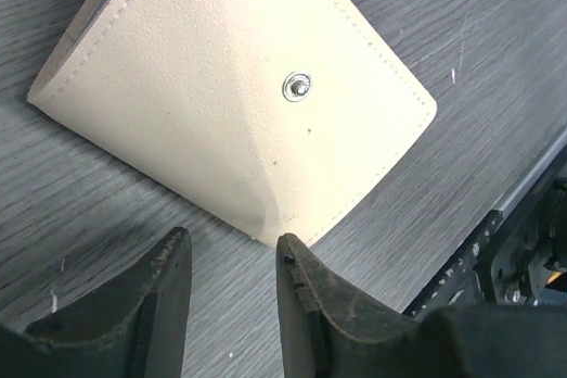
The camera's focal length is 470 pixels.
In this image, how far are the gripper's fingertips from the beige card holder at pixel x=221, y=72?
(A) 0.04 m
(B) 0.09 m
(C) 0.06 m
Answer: C
